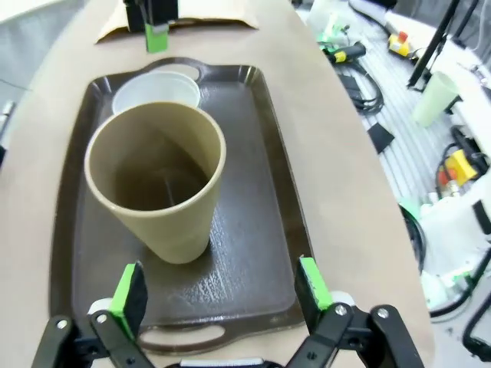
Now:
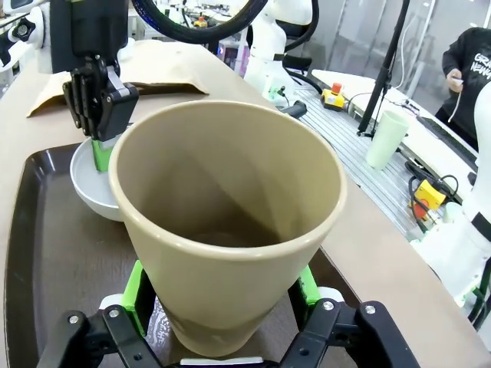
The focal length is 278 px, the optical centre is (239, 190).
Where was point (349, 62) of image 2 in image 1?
[437, 11]
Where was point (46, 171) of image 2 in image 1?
[103, 92]
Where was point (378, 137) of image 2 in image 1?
[425, 96]
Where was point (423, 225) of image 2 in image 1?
[439, 193]
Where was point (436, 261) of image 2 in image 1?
[435, 231]
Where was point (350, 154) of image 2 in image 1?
[397, 104]
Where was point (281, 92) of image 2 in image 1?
[344, 31]
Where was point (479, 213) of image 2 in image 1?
[479, 200]
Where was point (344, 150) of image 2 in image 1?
[393, 99]
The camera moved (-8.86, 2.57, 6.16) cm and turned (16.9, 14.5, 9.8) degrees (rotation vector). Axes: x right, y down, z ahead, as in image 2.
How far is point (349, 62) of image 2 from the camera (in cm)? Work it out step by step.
Same point in image 1: (437, 11)
Lens distortion: too large to triangulate
Depth ≈ 310.8 cm
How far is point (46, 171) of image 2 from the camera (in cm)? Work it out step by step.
Same point in image 1: (103, 92)
Lens distortion: too large to triangulate
Depth ≈ 29.4 cm
